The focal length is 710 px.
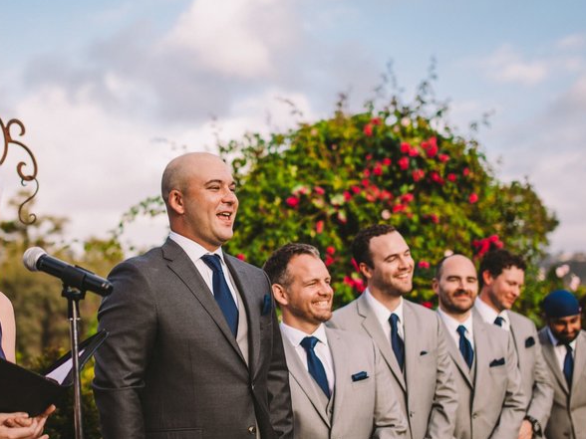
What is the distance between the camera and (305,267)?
373cm

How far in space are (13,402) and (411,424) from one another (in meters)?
2.55

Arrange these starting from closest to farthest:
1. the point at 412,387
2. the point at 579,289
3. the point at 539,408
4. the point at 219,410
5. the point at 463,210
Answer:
the point at 219,410 < the point at 412,387 < the point at 539,408 < the point at 463,210 < the point at 579,289

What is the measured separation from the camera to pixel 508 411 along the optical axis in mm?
4874

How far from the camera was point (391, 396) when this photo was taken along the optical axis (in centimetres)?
385

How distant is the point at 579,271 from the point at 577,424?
4839cm

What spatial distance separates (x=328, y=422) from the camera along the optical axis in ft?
11.7

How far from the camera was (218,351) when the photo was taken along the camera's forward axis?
2.95 meters

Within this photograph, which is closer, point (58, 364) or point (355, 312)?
point (58, 364)

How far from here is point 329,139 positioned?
20.6 ft

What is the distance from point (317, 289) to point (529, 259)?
385cm

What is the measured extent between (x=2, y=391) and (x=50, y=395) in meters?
0.16

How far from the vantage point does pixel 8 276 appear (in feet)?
83.0

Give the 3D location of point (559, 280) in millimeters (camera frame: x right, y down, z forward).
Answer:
(2850, 655, 7987)

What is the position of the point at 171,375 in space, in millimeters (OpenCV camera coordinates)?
(-500, 646, 2896)

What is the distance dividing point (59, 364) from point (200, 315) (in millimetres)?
680

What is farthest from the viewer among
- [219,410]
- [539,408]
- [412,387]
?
[539,408]

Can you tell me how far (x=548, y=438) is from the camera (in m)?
5.64

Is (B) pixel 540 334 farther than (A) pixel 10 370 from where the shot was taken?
Yes

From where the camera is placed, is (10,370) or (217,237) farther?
(217,237)

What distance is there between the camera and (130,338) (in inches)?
111

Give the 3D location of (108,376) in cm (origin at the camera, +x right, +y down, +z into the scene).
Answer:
(-73, 63, 276)

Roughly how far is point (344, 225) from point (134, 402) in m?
3.54
